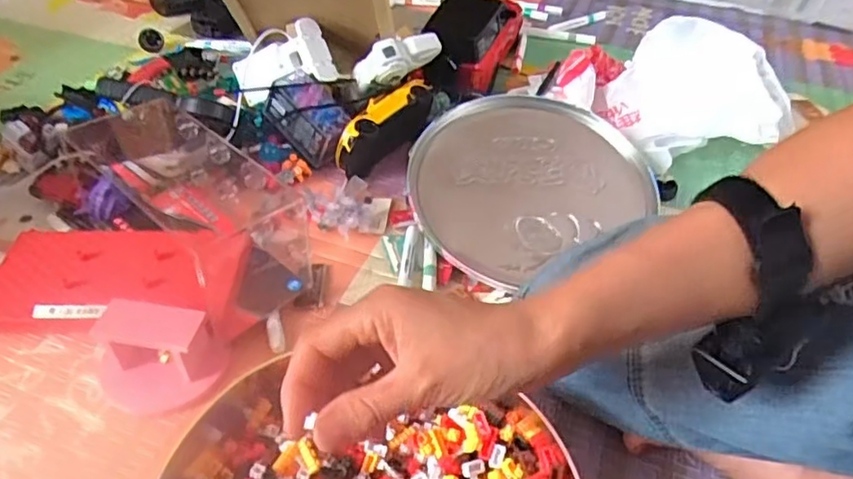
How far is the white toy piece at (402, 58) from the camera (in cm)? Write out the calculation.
Edge pixels: (355, 82), (435, 33)
Real size ~ 10.3 cm
Size in pixels = sqrt((435 - 355)**2 + (82 - 33)**2) = 94 px
Focal length ~ 630 px
Distance = focal length * real size / size in pixels = 630 * 10.3 / 94 = 69.0 cm
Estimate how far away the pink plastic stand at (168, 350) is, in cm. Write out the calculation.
Edge pixels: (101, 358), (229, 358)
Real size ~ 9.5 cm
Size in pixels = 229 - 101 = 128 px
Distance = focal length * real size / size in pixels = 630 * 9.5 / 128 = 46.8 cm
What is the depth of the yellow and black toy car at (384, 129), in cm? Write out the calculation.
Edge pixels: (336, 163), (432, 88)
Real size ~ 13.5 cm
Size in pixels = sqrt((432 - 336)**2 + (163 - 88)**2) = 122 px
Distance = focal length * real size / size in pixels = 630 * 13.5 / 122 = 69.7 cm
